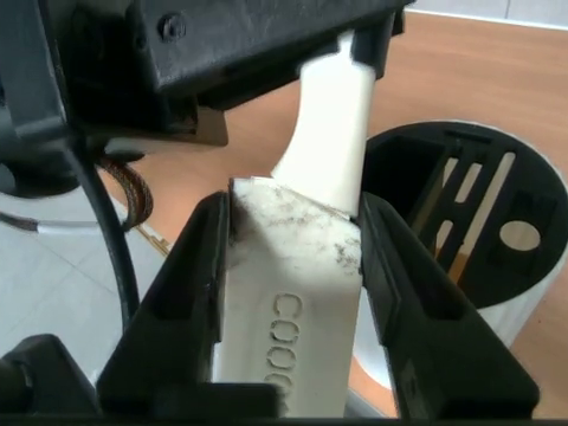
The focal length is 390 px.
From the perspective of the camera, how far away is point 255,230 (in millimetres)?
128

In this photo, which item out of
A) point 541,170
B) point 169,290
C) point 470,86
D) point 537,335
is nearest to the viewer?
point 169,290

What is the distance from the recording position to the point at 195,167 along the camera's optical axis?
68.1 centimetres

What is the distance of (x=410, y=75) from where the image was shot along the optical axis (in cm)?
67.9

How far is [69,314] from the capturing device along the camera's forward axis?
1236 mm

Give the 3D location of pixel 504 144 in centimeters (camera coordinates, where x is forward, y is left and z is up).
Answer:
(27.2, -15.1, 4.7)

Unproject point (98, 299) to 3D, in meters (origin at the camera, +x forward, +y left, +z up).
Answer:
(1.256, 0.615, -0.288)

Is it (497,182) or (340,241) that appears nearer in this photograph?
(340,241)

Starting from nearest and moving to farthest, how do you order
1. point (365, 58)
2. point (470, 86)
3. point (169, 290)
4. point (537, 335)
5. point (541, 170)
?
point (169, 290)
point (365, 58)
point (541, 170)
point (537, 335)
point (470, 86)

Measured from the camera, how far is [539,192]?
0.247m

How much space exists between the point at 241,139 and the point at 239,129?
1.10 inches

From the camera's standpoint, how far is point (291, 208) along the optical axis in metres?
0.131

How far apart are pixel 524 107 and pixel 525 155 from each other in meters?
0.371

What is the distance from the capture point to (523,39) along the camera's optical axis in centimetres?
64.5

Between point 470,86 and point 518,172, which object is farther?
point 470,86

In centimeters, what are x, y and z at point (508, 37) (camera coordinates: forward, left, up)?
(65.6, -37.1, 29.2)

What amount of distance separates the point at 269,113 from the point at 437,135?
47.2 cm

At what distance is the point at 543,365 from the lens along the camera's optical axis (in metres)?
0.370

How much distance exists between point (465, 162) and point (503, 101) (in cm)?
38.8

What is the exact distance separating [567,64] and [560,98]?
0.081 m

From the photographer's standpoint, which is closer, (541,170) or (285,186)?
(285,186)

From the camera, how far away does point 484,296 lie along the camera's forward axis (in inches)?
8.58

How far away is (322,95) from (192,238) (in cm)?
6.2
